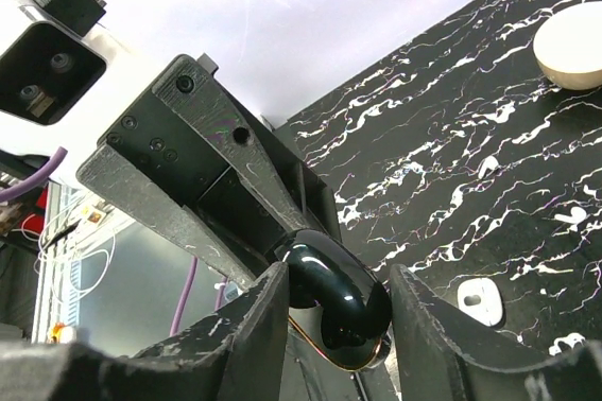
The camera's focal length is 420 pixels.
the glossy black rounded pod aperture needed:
0.034 meters
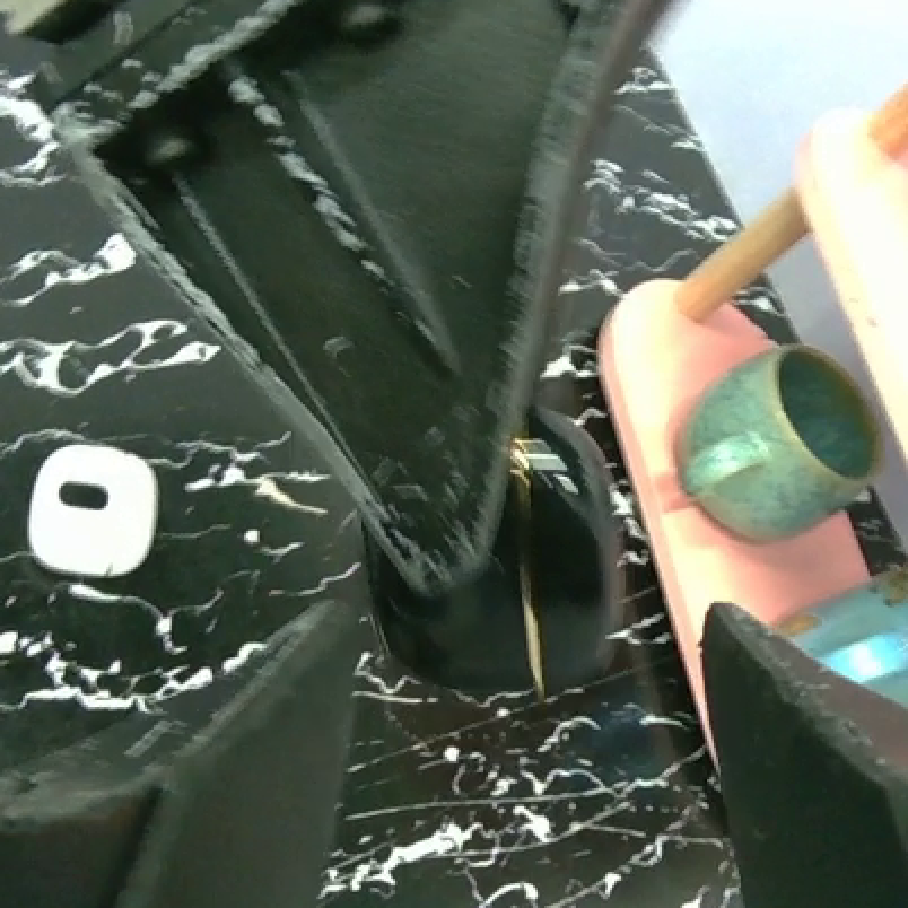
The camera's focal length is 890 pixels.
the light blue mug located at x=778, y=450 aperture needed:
0.100 meters
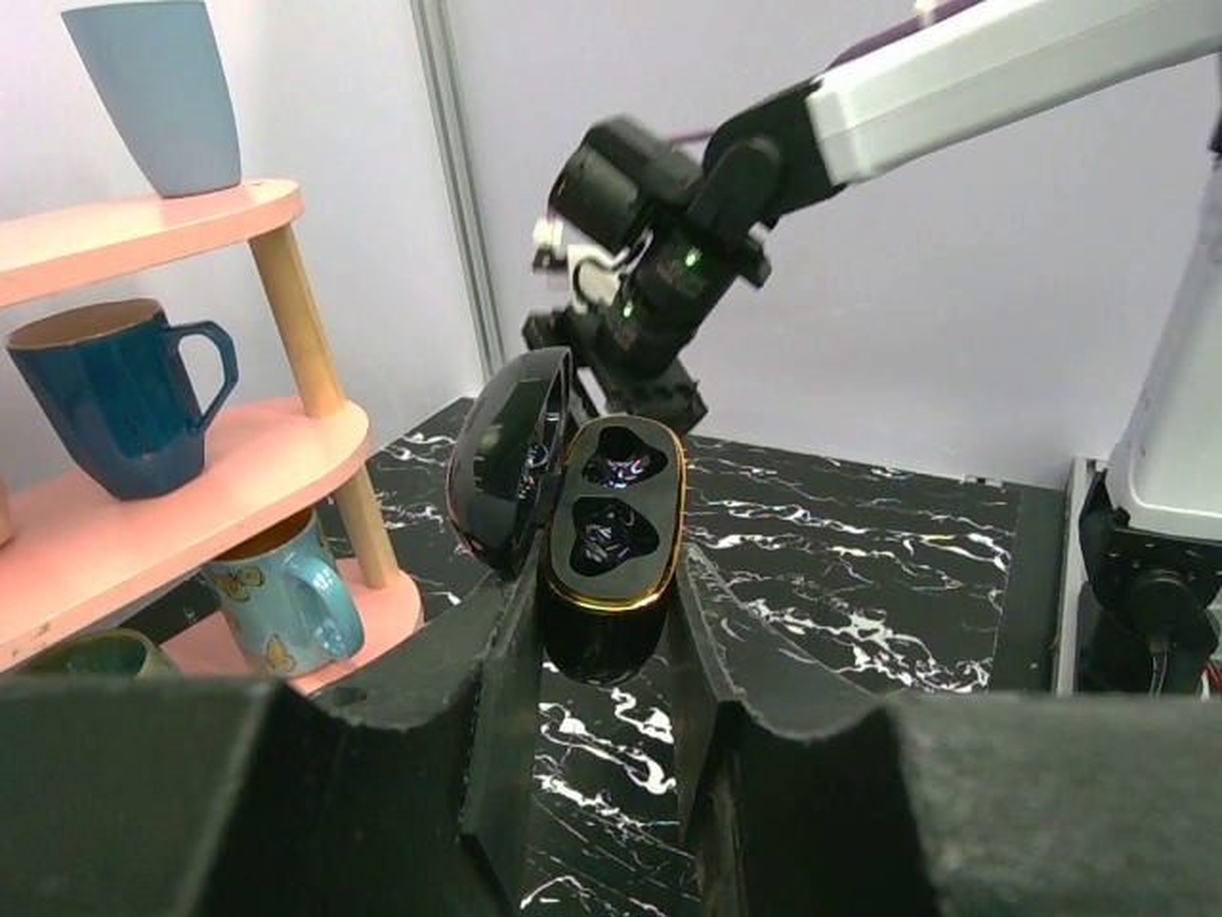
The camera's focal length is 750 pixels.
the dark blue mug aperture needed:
0.113 meters
